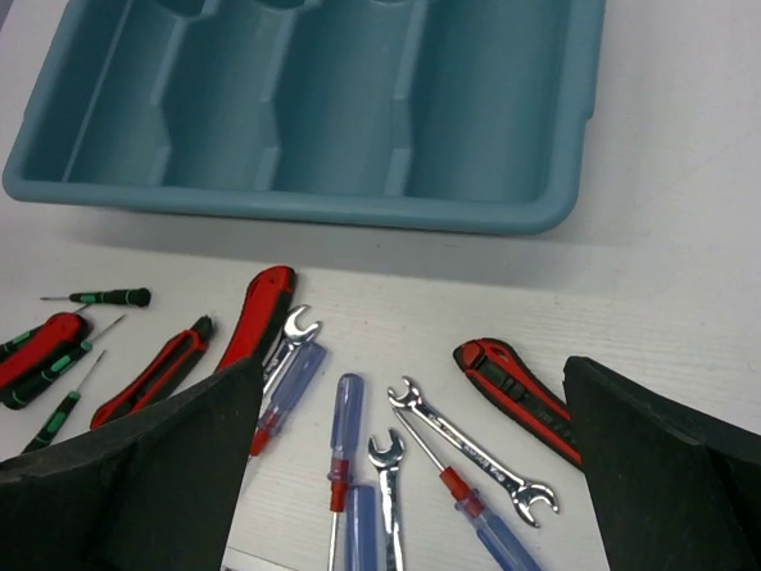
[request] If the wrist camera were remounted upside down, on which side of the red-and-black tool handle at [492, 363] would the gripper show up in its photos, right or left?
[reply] right
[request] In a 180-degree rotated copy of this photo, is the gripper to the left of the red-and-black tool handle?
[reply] no
